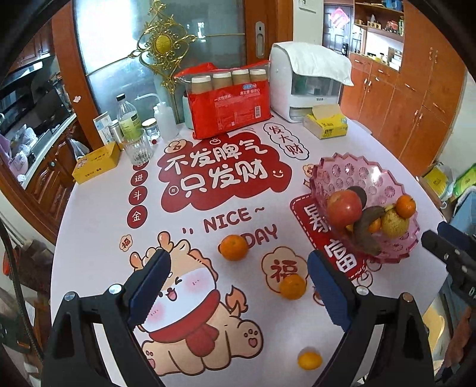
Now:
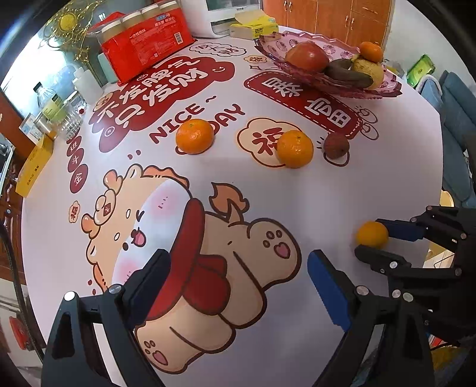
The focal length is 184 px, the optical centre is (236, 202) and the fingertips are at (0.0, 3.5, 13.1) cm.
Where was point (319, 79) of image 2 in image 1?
[342, 236]
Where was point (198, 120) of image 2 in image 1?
[240, 239]
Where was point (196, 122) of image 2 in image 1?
[238, 240]
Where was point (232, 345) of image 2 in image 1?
[199, 375]
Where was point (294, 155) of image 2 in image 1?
[288, 294]
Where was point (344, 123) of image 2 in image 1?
[348, 268]
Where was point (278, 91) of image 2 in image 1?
[312, 223]
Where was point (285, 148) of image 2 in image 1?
[285, 286]
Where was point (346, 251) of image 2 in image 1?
[291, 359]
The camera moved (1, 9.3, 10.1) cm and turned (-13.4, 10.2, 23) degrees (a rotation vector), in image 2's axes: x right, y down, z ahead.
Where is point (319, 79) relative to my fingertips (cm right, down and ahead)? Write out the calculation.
Same point in image 1: (342, 236)
Lens distortion: too large to triangulate
Depth by eye ≈ 17.5 cm
Right of the camera ≈ 10.4 cm
Down from the camera ≈ -15.4 cm
Offset = (right, down, depth) − fingertips = (10.4, -15.4, 17.5) − (0.0, 3.5, 13.1) = (10.4, -18.9, 4.4) cm
Between the fingers? no
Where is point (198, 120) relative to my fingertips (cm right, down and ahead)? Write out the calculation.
Same point in image 1: (240, 239)
Lens distortion: too large to triangulate
Depth by eye ≈ 19.6 cm
Right of the camera ≈ -4.4 cm
Down from the camera ≈ -9.5 cm
Offset = (right, down, depth) − fingertips = (-4.4, -9.5, 19.6) − (0.0, 3.5, 13.1) = (-4.4, -13.0, 6.5) cm
Between the fingers? no
